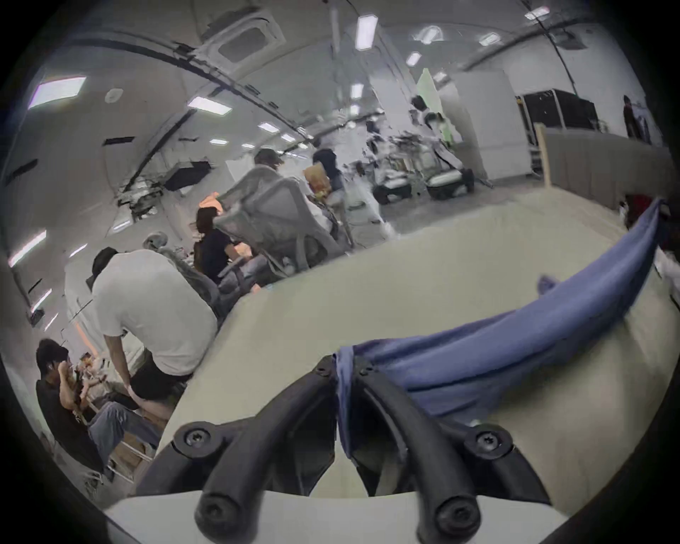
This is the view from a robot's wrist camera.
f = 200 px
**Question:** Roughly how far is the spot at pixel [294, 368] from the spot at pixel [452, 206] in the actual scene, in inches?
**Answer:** 100

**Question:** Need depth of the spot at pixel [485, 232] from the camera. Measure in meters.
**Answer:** 0.64

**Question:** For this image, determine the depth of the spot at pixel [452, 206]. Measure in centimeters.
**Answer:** 220

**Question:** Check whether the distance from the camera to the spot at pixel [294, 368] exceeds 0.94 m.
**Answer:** Nope

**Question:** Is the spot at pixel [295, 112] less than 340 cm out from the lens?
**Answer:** Nope

